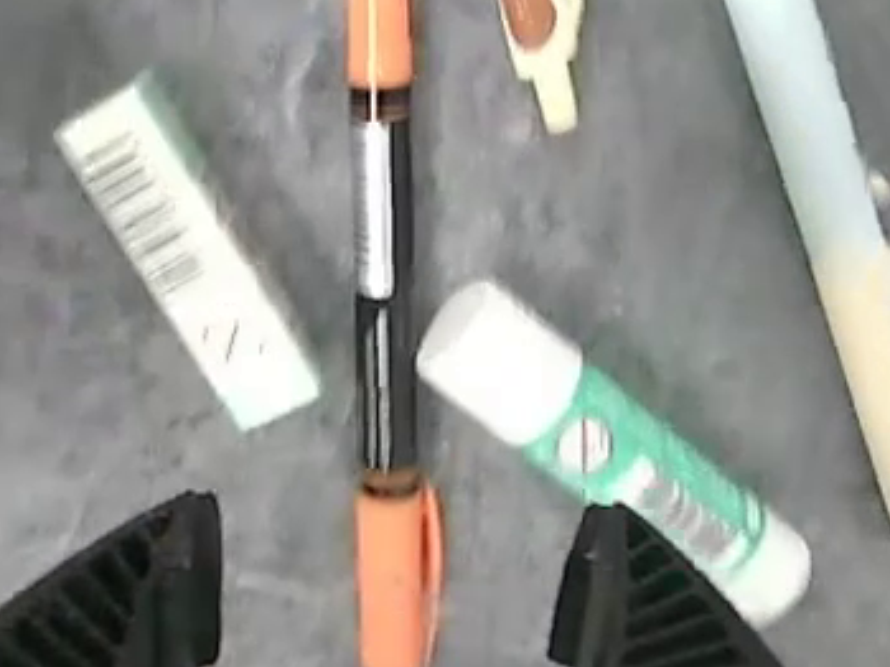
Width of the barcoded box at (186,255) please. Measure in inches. That'd be about 0.7 inches.
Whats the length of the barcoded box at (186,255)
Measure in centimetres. 6.2 centimetres, roughly.
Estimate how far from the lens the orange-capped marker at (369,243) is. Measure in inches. 8.2 inches from the camera.
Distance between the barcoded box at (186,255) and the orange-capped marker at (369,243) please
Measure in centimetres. It comes to 3.4 centimetres.
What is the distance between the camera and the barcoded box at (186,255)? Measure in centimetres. Maybe 19.6 centimetres.
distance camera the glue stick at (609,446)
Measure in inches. Approximately 8.2 inches.
